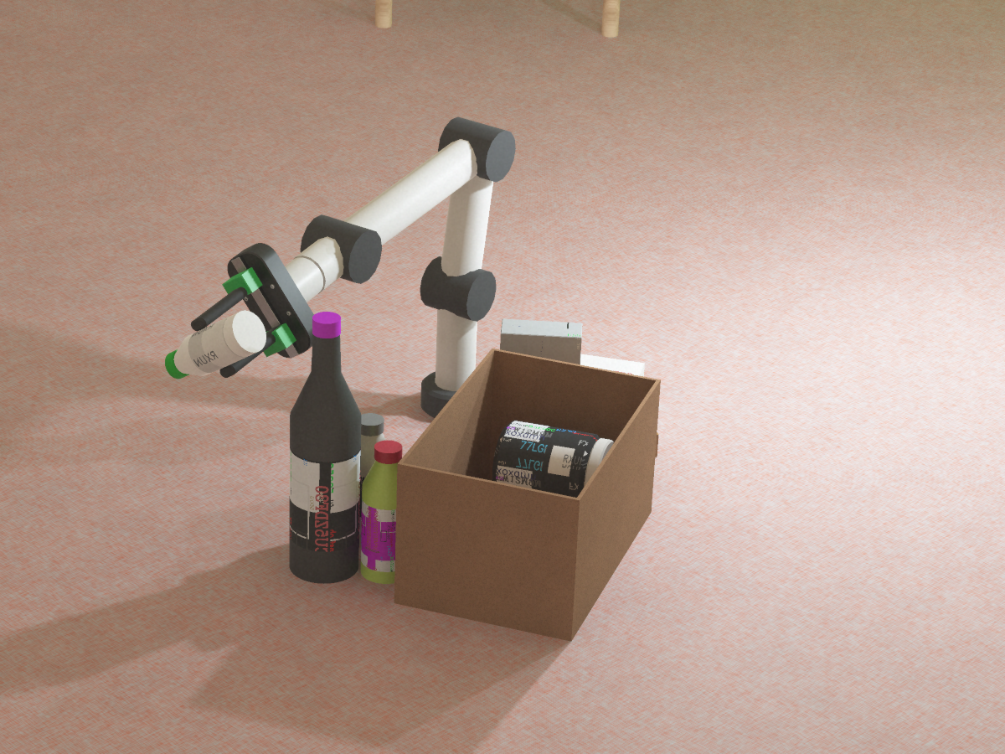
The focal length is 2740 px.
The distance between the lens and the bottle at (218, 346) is 2.86 meters.
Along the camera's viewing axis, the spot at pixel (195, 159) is 4.04 meters out.
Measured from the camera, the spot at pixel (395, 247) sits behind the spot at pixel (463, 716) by 1.03 meters.
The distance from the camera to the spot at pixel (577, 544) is 2.84 meters.
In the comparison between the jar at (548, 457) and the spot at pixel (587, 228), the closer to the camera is the jar at (548, 457).
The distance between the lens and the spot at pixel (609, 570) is 2.99 meters.
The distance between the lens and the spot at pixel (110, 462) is 3.20 meters.
